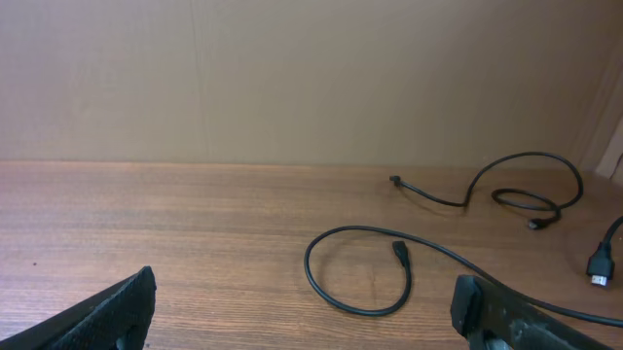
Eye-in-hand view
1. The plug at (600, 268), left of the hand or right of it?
Right
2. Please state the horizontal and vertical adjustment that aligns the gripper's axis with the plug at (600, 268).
12.9in to the right and 6.8in down
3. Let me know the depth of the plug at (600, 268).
13.9in
